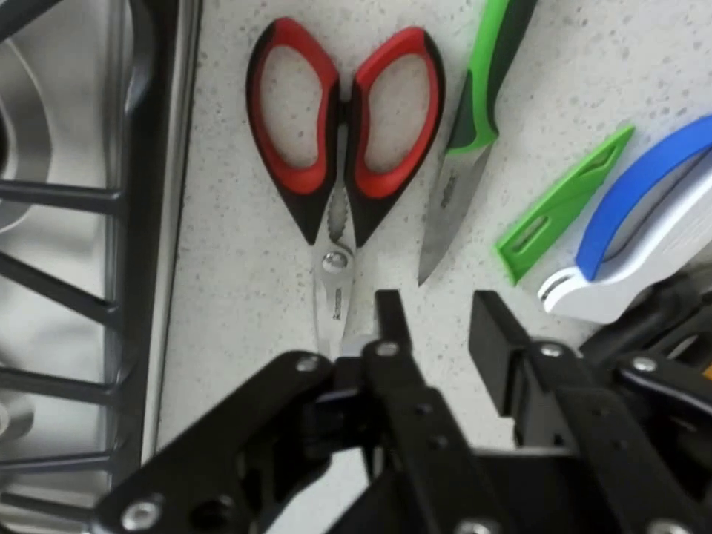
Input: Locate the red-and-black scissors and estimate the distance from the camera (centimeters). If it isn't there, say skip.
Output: column 333, row 296, 32.6cm
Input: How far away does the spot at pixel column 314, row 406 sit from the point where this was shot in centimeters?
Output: Roughly 11.6cm.
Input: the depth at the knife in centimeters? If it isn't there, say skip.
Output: The depth is 26.0cm.
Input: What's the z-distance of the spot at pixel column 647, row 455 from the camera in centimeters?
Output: Maybe 8.8cm.
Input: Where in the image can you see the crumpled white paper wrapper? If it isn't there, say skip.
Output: skip
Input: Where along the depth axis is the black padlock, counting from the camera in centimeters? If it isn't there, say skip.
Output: skip
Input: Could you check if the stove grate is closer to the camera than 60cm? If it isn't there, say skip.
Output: yes
